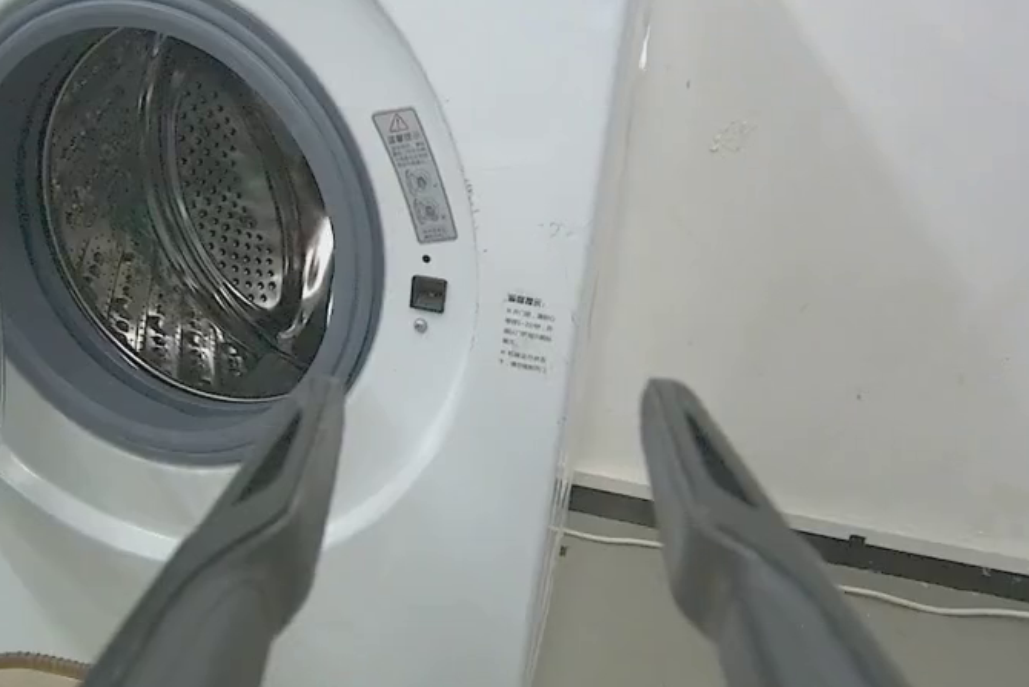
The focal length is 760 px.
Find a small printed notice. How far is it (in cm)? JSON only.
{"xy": [527, 320], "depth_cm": 44.2}
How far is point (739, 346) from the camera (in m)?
0.961
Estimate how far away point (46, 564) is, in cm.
62.3
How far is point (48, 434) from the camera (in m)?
0.595
